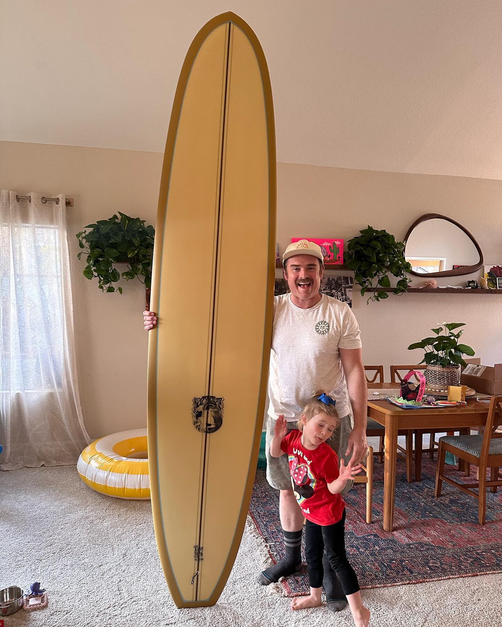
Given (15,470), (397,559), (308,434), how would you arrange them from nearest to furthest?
(308,434)
(397,559)
(15,470)

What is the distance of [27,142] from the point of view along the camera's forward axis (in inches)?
136

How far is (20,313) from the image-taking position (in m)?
3.35

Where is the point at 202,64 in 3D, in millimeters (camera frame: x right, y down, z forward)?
(-196, -1000, 1818)

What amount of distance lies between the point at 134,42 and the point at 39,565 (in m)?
2.98

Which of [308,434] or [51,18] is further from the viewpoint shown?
[51,18]

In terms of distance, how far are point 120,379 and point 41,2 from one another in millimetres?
2551

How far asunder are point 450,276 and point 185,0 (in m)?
3.16

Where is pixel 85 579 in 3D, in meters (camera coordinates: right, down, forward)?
(-0.71, 1.14, 1.93)

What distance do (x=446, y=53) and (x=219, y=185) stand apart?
2.37 meters

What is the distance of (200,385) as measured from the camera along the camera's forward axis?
1793 mm

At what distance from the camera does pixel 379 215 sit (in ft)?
13.5

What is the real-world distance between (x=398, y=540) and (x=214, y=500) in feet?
3.61

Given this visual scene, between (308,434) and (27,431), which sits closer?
(308,434)

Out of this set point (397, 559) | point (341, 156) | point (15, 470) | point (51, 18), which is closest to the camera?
point (397, 559)

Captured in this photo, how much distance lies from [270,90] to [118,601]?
2138 mm

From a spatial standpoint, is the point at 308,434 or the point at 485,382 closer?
the point at 308,434

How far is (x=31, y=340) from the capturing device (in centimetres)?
338

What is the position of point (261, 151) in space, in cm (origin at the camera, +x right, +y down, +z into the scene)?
(4, -67, 187)

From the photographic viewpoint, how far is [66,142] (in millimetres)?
3494

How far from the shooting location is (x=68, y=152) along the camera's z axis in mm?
3527

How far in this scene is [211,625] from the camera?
1.65m

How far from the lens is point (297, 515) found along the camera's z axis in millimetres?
1883
